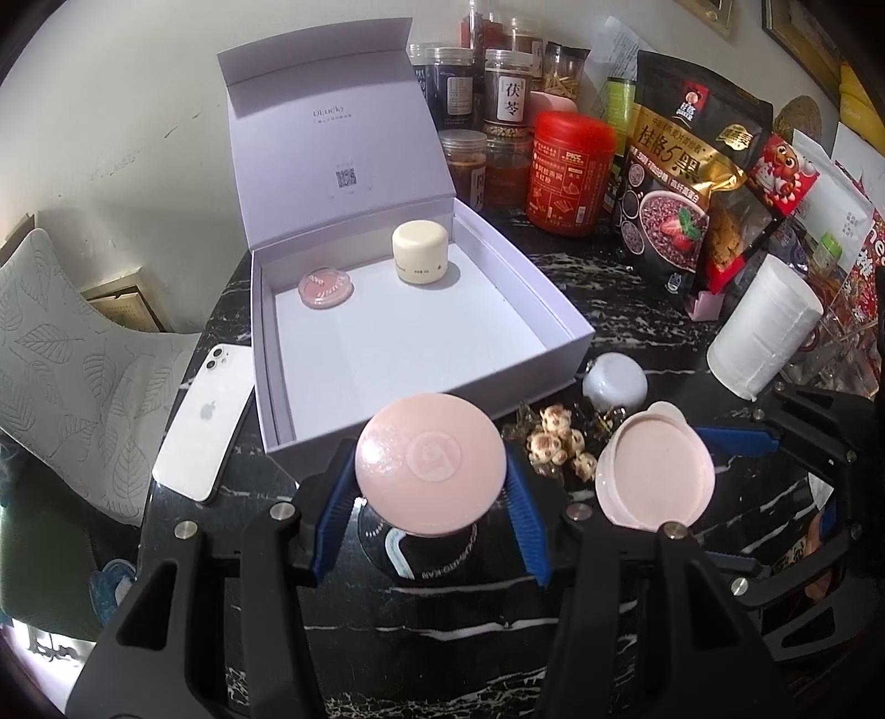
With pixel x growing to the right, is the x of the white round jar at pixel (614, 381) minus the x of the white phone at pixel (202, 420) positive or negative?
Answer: positive
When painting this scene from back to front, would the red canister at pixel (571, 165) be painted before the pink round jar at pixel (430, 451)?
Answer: yes
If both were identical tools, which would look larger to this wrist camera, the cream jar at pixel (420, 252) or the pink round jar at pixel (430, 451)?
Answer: the pink round jar
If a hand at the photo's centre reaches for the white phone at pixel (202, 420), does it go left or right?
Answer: left
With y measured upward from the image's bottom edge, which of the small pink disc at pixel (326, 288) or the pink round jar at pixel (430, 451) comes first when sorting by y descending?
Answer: the small pink disc
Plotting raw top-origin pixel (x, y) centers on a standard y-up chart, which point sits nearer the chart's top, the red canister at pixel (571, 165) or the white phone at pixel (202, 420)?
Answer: the white phone
